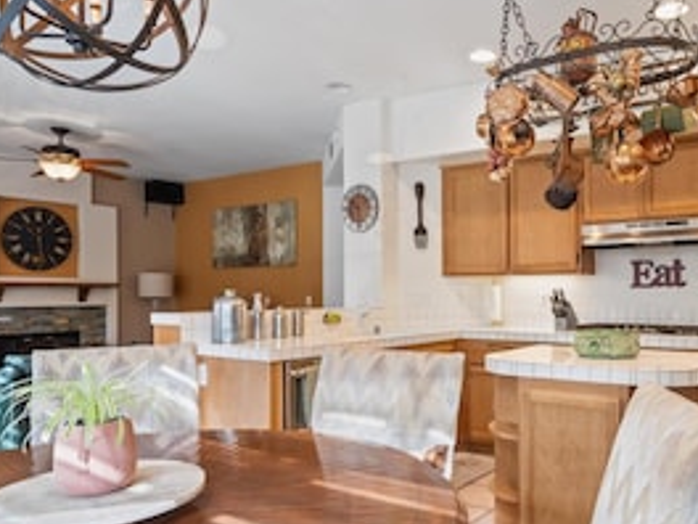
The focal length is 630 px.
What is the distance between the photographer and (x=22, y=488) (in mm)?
1469

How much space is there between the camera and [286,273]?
26.0ft

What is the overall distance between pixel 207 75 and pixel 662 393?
4.21 m

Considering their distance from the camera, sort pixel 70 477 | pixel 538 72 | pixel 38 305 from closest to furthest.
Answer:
pixel 70 477, pixel 538 72, pixel 38 305

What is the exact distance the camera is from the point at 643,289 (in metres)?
4.31

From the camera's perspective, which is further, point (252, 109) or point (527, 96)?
point (252, 109)

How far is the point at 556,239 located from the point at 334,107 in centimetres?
217

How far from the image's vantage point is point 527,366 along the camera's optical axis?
2.38 metres

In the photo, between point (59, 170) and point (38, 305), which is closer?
point (59, 170)

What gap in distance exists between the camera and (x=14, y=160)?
782 centimetres

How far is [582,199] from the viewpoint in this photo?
4.28m

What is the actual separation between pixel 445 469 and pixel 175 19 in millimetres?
1455

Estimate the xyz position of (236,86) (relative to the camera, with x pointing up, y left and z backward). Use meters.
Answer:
(1.29, 0.76, -4.96)

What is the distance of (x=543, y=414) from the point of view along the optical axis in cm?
234

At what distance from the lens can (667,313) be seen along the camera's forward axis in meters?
4.19

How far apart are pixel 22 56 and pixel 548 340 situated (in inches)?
140

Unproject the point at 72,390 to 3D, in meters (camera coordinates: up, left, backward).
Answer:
(-0.27, 0.55, -1.41)

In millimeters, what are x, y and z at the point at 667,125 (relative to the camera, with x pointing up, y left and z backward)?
(500, -1190, -2188)

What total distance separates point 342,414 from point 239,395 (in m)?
1.56

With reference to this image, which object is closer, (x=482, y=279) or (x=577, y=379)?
(x=577, y=379)

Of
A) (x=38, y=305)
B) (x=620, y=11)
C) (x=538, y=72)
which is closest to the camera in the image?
(x=538, y=72)

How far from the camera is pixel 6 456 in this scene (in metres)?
1.89

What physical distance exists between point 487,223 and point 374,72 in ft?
4.60
